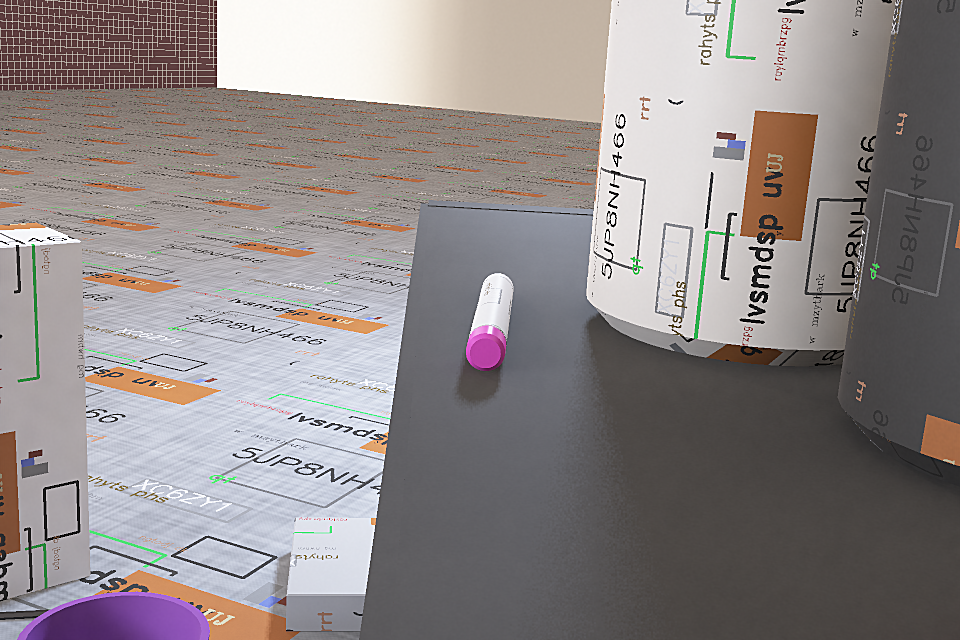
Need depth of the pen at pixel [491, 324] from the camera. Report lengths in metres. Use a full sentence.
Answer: From the lens, the pen at pixel [491, 324] is about 0.267 m away.
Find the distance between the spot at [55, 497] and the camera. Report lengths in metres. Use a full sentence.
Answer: The distance from the camera to the spot at [55, 497] comes out to 0.624 m.
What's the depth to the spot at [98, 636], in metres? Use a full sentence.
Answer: The distance from the camera to the spot at [98, 636] comes out to 0.425 m.
